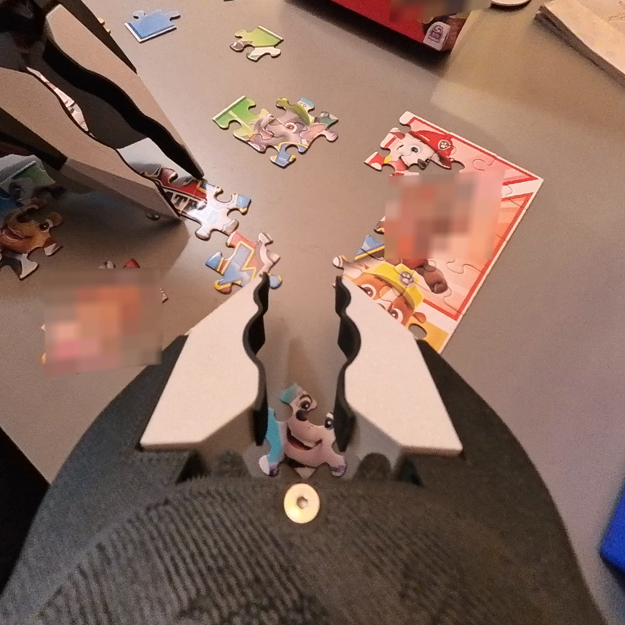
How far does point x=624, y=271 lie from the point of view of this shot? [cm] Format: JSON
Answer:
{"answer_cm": 19.8}
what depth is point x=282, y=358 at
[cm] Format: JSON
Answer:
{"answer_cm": 17.3}
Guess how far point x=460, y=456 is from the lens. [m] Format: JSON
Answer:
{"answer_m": 0.064}
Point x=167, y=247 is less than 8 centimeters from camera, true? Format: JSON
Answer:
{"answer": false}
